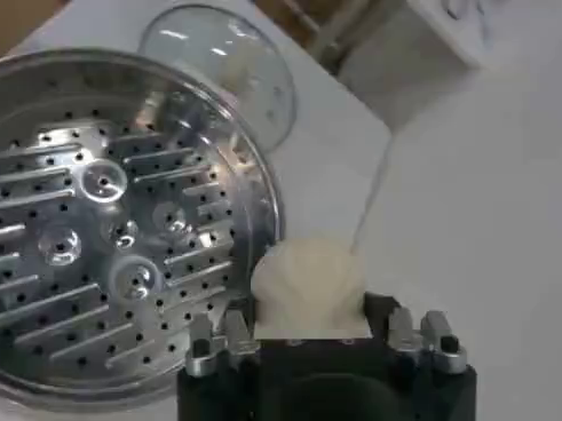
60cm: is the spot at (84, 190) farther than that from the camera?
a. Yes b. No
b
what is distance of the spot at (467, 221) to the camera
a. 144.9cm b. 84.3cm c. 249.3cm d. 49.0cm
d
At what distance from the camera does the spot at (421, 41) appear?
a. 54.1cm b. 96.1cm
b
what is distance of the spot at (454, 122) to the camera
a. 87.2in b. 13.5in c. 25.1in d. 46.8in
c
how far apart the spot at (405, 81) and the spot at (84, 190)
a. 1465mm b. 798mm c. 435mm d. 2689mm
b
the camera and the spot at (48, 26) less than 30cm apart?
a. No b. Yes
a
